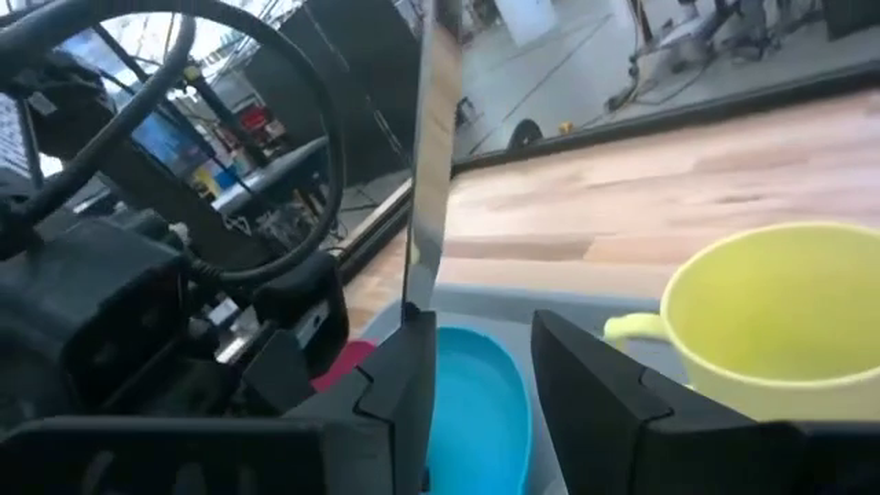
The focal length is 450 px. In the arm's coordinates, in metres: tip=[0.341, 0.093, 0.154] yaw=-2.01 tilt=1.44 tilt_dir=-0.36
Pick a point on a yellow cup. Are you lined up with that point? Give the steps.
Yellow cup: at (767, 318)
Going straight down, the gripper lands: below the image
Gap right in the image ≈ 0.089 m
Gap up in the image ≈ 0.071 m
Image right, in the arm's axes = (cos(yaw), sin(yaw)) = (cos(-2.01), sin(-2.01)) = (-0.425, -0.905)
Image up, in the arm's axes = (-sin(yaw), cos(yaw)) = (0.905, -0.425)
Move = gap right · image right + gap up · image up = 0.089 · (-0.425, -0.905) + 0.071 · (0.905, -0.425) = (0.026, -0.111) m
Goal = tip + move = (0.341, 0.093) + (0.026, -0.111) = (0.367, -0.018) m
Distance to move = √(0.026² + (-0.111)²) = 0.114 m
Lined up (within 0.02 m)? 0.114 ≥ 0.02, so no
